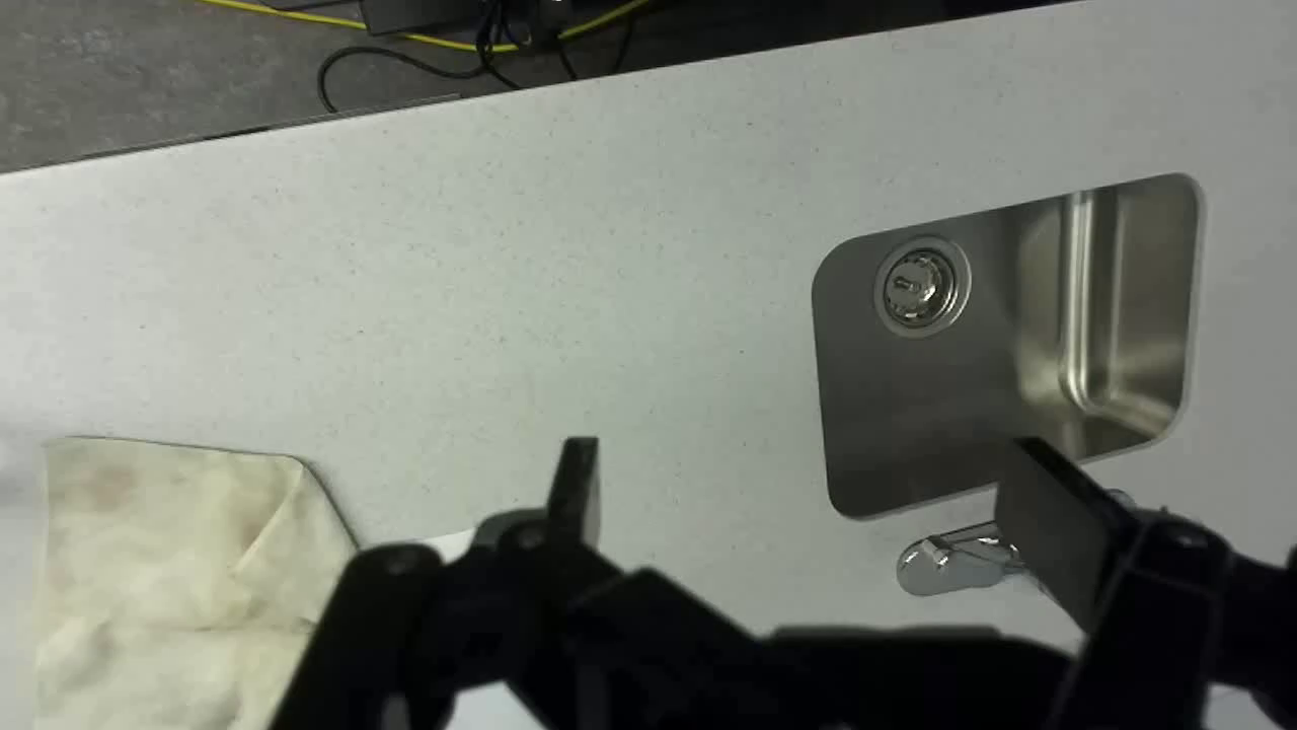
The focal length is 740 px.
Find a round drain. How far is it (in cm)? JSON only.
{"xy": [925, 275], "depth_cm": 78.4}
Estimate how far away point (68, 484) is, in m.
0.542
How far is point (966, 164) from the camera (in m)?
0.602
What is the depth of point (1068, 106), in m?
0.600
